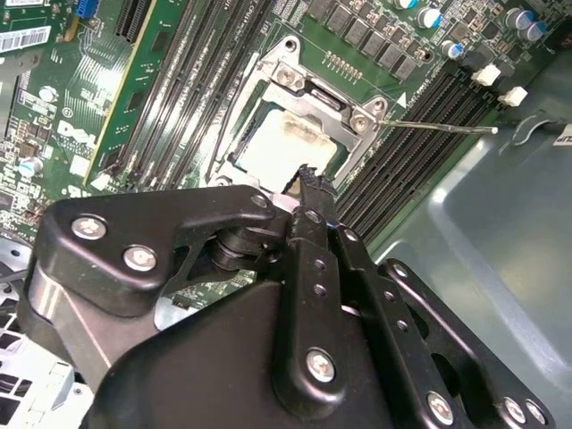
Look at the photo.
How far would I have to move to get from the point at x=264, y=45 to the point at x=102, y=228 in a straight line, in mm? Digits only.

132

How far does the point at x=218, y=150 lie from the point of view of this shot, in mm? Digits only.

195

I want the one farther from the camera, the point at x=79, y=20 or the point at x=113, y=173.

point at x=113, y=173

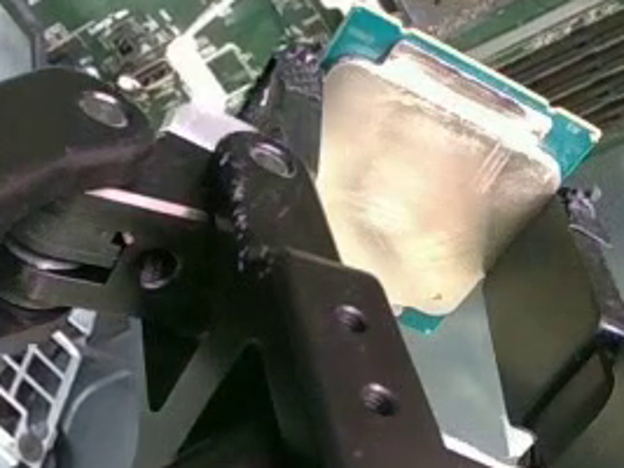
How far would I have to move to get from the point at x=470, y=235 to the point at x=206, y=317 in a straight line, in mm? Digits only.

58

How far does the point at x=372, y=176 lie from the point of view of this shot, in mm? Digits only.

148

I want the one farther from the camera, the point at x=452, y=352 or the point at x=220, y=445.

point at x=452, y=352

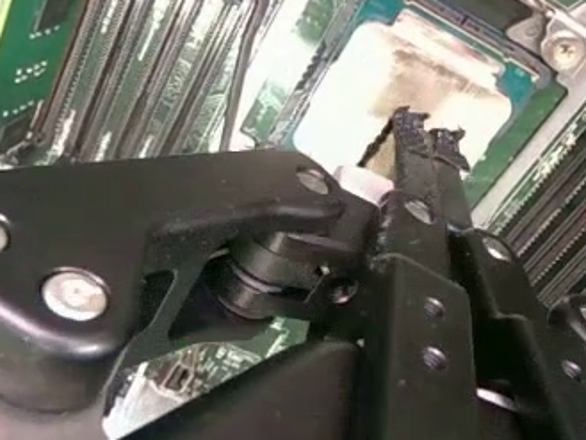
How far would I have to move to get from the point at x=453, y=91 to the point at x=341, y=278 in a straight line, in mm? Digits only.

71

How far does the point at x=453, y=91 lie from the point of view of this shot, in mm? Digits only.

163

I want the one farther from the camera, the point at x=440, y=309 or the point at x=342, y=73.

point at x=342, y=73

